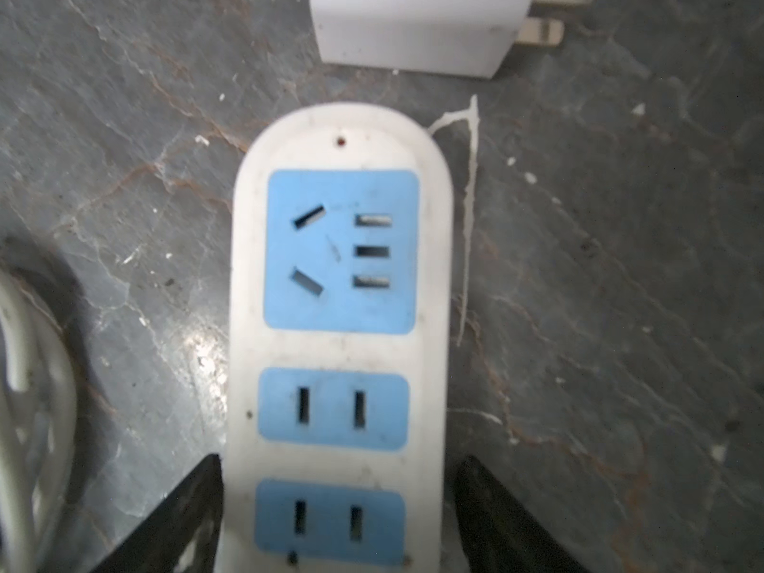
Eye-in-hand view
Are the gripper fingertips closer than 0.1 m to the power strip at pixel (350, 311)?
yes
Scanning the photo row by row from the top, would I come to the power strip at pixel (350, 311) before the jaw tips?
yes
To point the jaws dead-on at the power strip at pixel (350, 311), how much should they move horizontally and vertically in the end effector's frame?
right 0.003 m, up 0.047 m
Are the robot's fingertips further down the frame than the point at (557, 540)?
no
